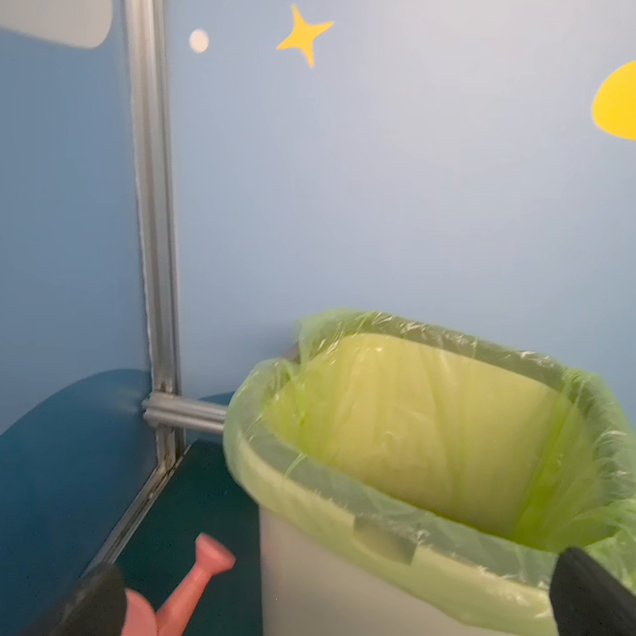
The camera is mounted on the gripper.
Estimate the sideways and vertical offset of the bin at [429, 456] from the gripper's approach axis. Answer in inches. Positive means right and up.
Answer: (4.2, -8.5)
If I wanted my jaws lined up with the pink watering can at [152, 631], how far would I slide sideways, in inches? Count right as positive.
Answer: -5.4
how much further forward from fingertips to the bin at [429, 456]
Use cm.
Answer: 27.7
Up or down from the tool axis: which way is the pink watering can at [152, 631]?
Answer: down
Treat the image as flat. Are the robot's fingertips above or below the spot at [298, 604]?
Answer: above
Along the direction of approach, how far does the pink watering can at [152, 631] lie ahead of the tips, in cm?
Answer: 13.8
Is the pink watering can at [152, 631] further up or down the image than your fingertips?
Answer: down
